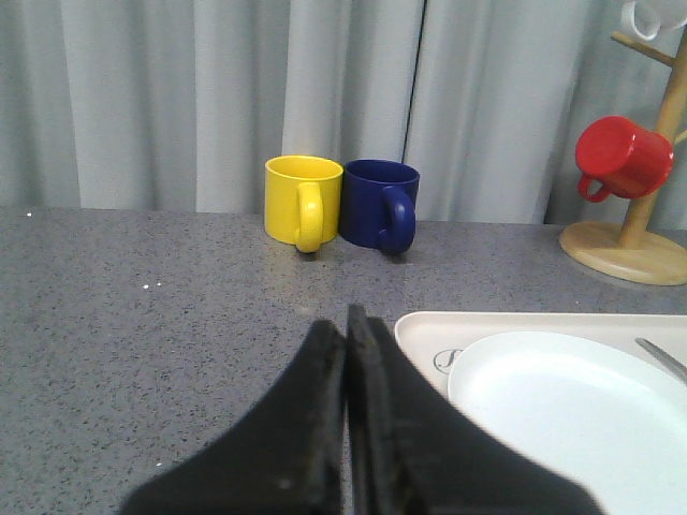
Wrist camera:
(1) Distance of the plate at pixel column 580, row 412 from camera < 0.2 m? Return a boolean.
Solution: false
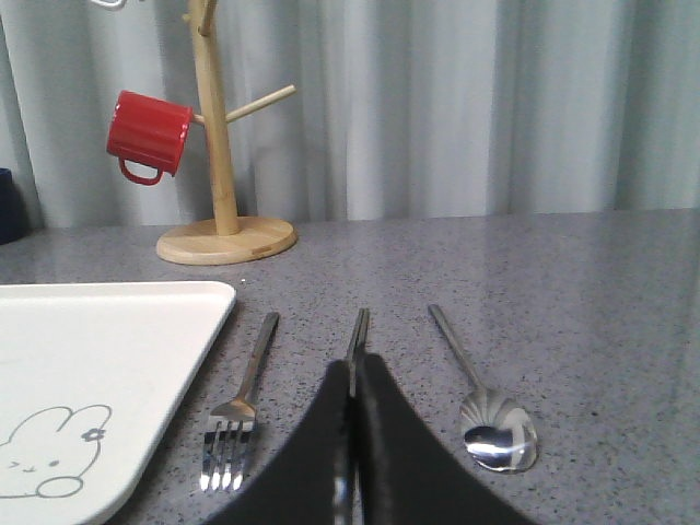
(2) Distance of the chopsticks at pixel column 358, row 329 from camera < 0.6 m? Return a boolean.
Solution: true
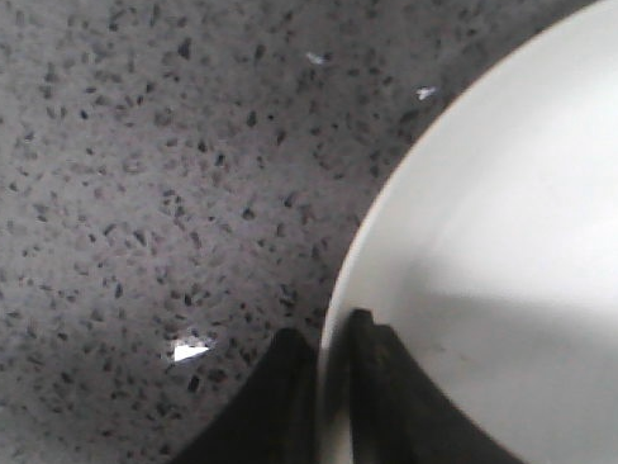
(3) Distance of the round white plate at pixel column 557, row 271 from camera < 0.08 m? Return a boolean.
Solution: false
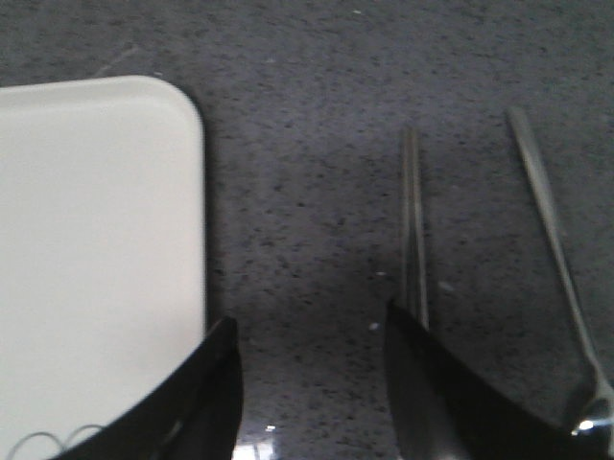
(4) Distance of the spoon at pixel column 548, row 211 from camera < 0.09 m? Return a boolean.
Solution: false
